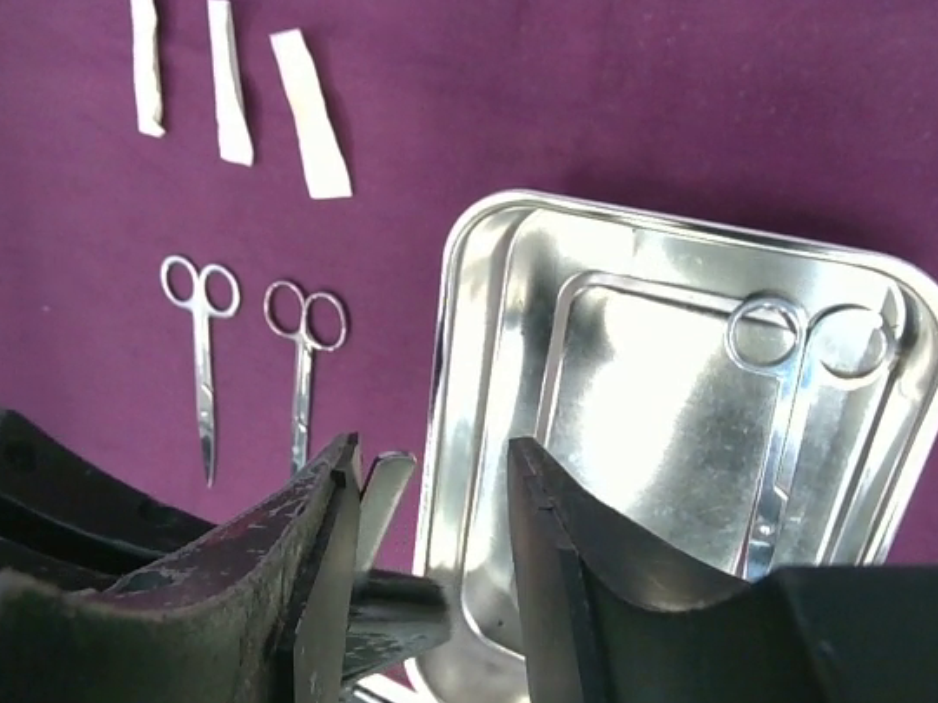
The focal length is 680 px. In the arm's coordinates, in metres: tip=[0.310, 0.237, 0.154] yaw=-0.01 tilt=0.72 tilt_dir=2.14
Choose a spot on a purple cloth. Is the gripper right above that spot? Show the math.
Purple cloth: pixel (787, 78)
Going straight down, the gripper lands at: (595, 309)
Offset right in the image ≈ 0.059 m
Offset up in the image ≈ 0.085 m
Image right, in the arm's axes = (cos(yaw), sin(yaw)) = (cos(-0.01), sin(-0.01)) = (1.000, -0.010)
Image up, in the arm's axes = (-sin(yaw), cos(yaw)) = (0.010, 1.000)
Move = offset right * image right + offset up * image up = 0.059 * (1.000, -0.010) + 0.085 * (0.010, 1.000) = (0.060, 0.084) m
Target = tip + move = (0.310, 0.237) + (0.060, 0.084) = (0.370, 0.321) m
Length of the move = sqrt(0.060^2 + 0.084^2) = 0.103 m
Lined up (within 0.02 m)? 0.103 >= 0.02, so no
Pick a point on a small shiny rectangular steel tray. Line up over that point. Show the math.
Small shiny rectangular steel tray: pixel (697, 365)
Going straight down, the gripper lands at: (595, 309)
Offset right in the image ≈ 0.041 m
Offset up in the image ≈ -0.018 m
Image right, in the arm's axes = (cos(yaw), sin(yaw)) = (cos(-0.01), sin(-0.01)) = (1.000, -0.010)
Image up, in the arm's axes = (-sin(yaw), cos(yaw)) = (0.010, 1.000)
Move = offset right * image right + offset up * image up = 0.041 * (1.000, -0.010) + (-0.018) * (0.010, 1.000) = (0.041, -0.018) m
Target = tip + move = (0.310, 0.237) + (0.041, -0.018) = (0.351, 0.219) m
Length of the move = sqrt(0.041^2 + (-0.018)^2) = 0.045 m
Lined up to begin with (within 0.02 m)? 0.045 >= 0.02, so no
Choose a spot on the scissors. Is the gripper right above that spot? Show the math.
Scissors: pixel (197, 304)
Going straight down, the gripper lands at: (595, 309)
Offset right in the image ≈ -0.215 m
Offset up in the image ≈ -0.021 m
Image right, in the arm's axes = (cos(yaw), sin(yaw)) = (cos(-0.01), sin(-0.01)) = (1.000, -0.010)
Image up, in the arm's axes = (-sin(yaw), cos(yaw)) = (0.010, 1.000)
Move = offset right * image right + offset up * image up = -0.215 * (1.000, -0.010) + (-0.021) * (0.010, 1.000) = (-0.215, -0.019) m
Target = tip + move = (0.310, 0.237) + (-0.215, -0.019) = (0.095, 0.218) m
Length of the move = sqrt((-0.215)^2 + (-0.019)^2) = 0.216 m
Lined up (within 0.02 m)? 0.216 >= 0.02, so no
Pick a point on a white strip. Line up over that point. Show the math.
White strip: pixel (323, 162)
Going straight down, the gripper lands at: (595, 309)
Offset right in the image ≈ -0.125 m
Offset up in the image ≈ 0.055 m
Image right, in the arm's axes = (cos(yaw), sin(yaw)) = (cos(-0.01), sin(-0.01)) = (1.000, -0.010)
Image up, in the arm's axes = (-sin(yaw), cos(yaw)) = (0.010, 1.000)
Move = offset right * image right + offset up * image up = -0.125 * (1.000, -0.010) + 0.055 * (0.010, 1.000) = (-0.124, 0.056) m
Target = tip + move = (0.310, 0.237) + (-0.124, 0.056) = (0.186, 0.293) m
Length of the move = sqrt((-0.124)^2 + 0.056^2) = 0.136 m
Lined up to begin with (within 0.02 m)? 0.136 >= 0.02, so no
